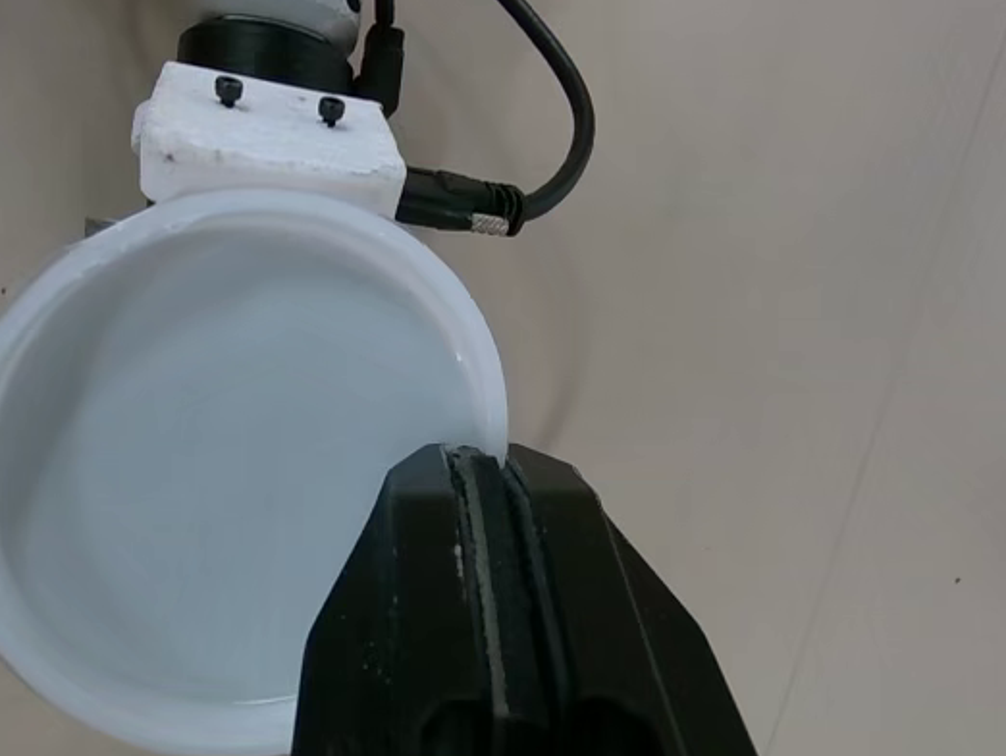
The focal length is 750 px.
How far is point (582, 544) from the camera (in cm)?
6.8
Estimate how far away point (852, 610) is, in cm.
29.9
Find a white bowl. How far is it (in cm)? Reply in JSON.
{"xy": [184, 419], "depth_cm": 10.1}
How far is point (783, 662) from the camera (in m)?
0.29
